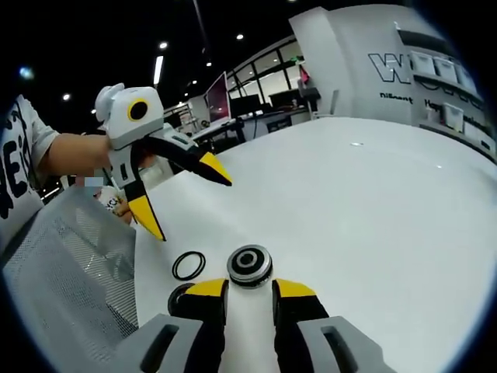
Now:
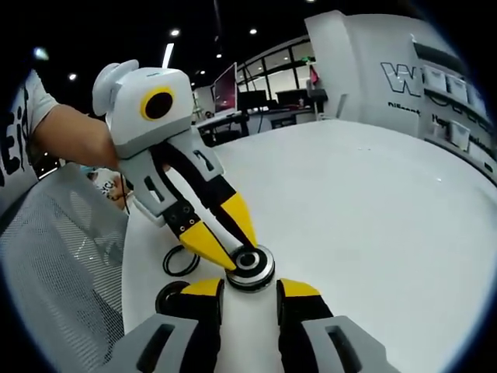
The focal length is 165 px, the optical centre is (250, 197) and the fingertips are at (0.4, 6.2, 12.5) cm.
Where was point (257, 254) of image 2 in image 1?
[255, 253]
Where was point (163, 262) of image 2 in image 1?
[172, 268]
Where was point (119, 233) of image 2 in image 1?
[127, 246]
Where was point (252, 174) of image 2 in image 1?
[250, 179]
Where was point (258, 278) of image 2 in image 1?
[256, 274]
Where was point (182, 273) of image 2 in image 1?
[190, 276]
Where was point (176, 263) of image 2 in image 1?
[184, 268]
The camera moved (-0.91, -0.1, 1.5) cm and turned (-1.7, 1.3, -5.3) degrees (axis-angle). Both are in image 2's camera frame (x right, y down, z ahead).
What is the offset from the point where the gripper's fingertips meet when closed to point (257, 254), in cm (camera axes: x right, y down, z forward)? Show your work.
Same point in image 1: (255, 253)
Lens distortion: small
Without the rotation = (255, 253) rotated by (1.7, -1.3, 5.3) degrees = (246, 248)
Shift in x = 246 − 257 = -11 px
Pixels from centre = 246 − 250 = -4 px
Depth = (focal length × move right − pixels from centre × move ahead) ÷ shift = (165 × (-0.91) − (-4) × 1.5) ÷ (-11) = (-150.15 − (-6)) ÷ (-11) = -144.15 ÷ (-11) = 13.1 cm
Right of the camera ≈ 0.6 cm
Down from the camera ≈ 4.7 cm
From the fingertips = (right, down, depth) − fingertips = (0.6, 4.7, 13.1) − (0.4, 6.2, 12.5) = (0.2, -1.5, 0.6) cm
Is that point where the fingertips would close? maybe
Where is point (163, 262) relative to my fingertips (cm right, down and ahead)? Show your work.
Same point in image 1: (172, 268)
Lens distortion: too large to triangulate
Depth by eye ≈ 16.0 cm
Right of the camera ≈ -10.0 cm
Down from the camera ≈ 7.4 cm
From the fingertips = (right, down, depth) − fingertips = (-10.0, 7.4, 16.0) − (0.4, 6.2, 12.5) = (-10.4, 1.2, 3.5) cm
Is that point where the fingertips would close? no
